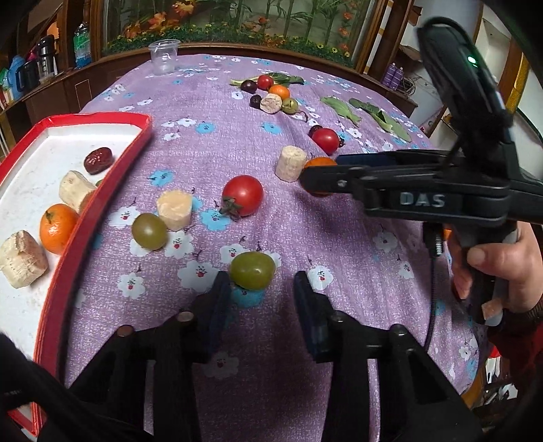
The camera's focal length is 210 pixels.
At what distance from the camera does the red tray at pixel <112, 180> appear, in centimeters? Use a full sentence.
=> From the viewpoint of this photo, the red tray at pixel <112, 180> is 12.9 centimeters away.
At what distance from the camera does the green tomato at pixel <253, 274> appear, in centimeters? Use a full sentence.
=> From the viewpoint of this photo, the green tomato at pixel <253, 274> is 11.5 centimeters away.
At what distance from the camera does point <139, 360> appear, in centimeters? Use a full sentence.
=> From the viewpoint of this photo, point <139, 360> is 5.8 centimeters away.
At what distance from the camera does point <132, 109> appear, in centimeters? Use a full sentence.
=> From the viewpoint of this photo, point <132, 109> is 24.1 centimeters away.
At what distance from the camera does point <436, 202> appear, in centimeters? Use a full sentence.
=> From the viewpoint of this photo, point <436, 202> is 6.7 centimeters away.
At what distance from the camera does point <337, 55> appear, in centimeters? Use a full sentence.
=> From the viewpoint of this photo, point <337, 55> is 104.4 centimeters away.
